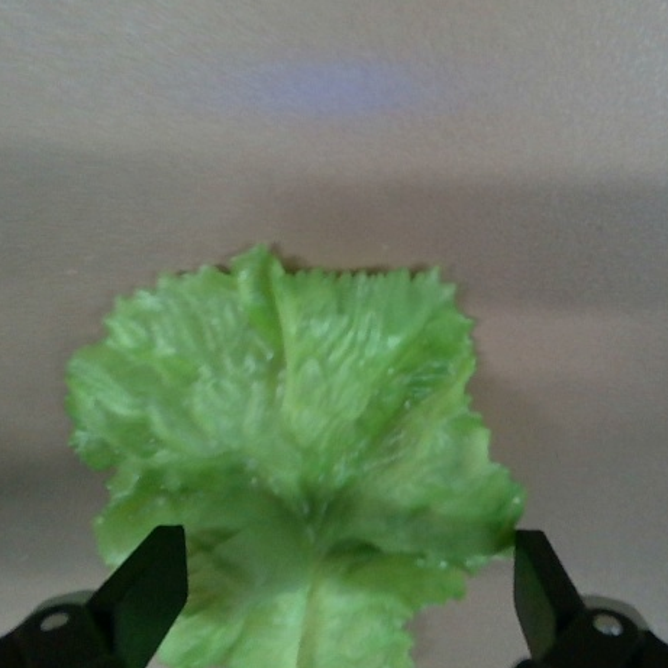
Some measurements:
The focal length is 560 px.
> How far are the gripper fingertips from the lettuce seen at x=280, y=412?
5.1 centimeters
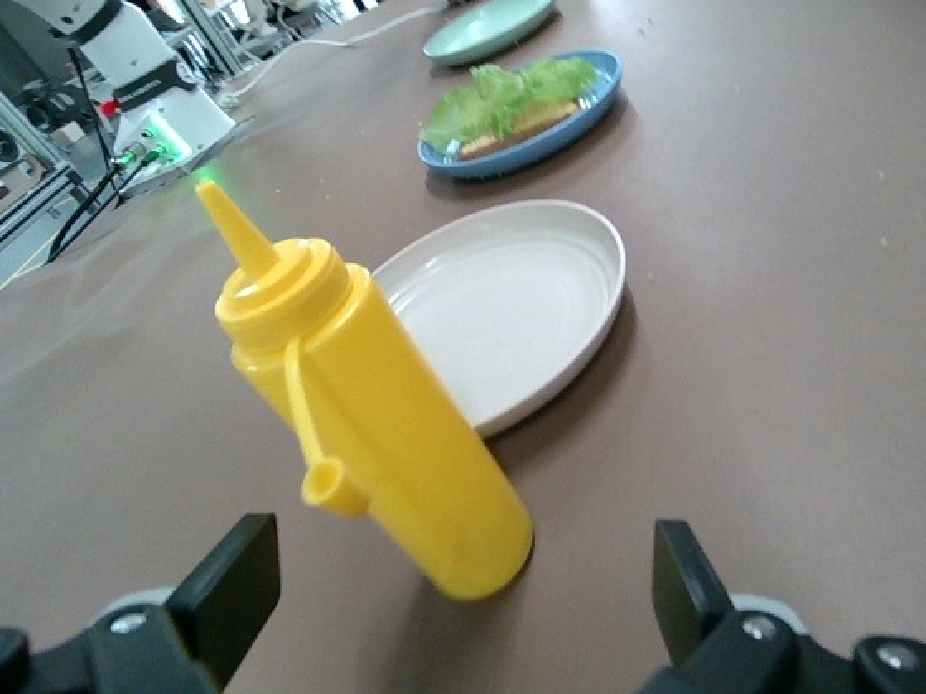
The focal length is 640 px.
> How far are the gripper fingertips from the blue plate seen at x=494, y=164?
39.4 centimeters
